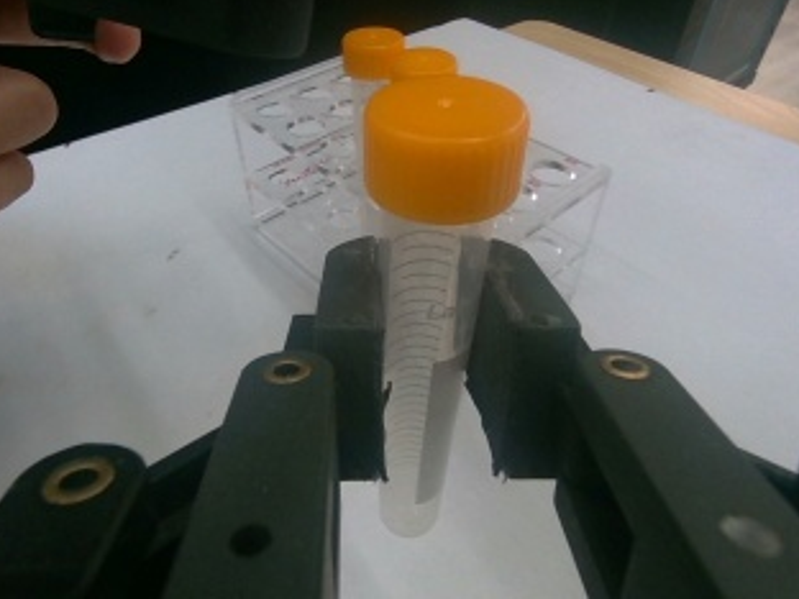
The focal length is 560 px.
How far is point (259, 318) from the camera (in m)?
0.260
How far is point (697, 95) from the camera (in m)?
0.457
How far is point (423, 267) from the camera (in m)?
0.073
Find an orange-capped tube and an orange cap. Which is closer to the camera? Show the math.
Orange-capped tube: at (423, 234), depth ≈ 7.0 cm
Orange cap: at (375, 44), depth ≈ 18.0 cm
Comparison: 7.0 < 18.0
Answer: orange-capped tube
